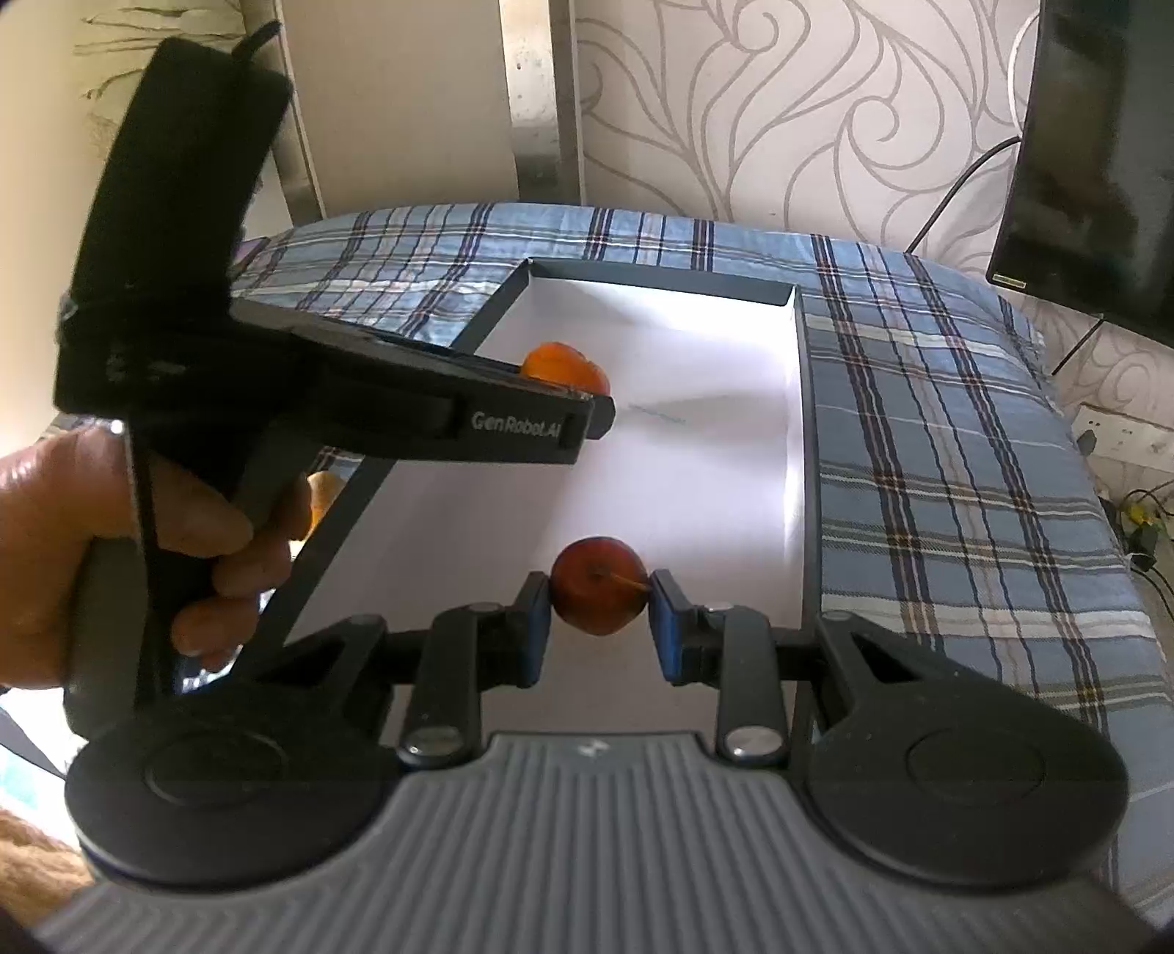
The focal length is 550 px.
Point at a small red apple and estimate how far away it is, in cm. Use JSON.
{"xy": [596, 577], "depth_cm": 12.0}
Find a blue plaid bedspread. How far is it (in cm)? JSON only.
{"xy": [968, 531], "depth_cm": 21.6}
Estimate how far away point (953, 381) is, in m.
0.295
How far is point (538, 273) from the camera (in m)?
0.335
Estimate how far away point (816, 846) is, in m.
0.038
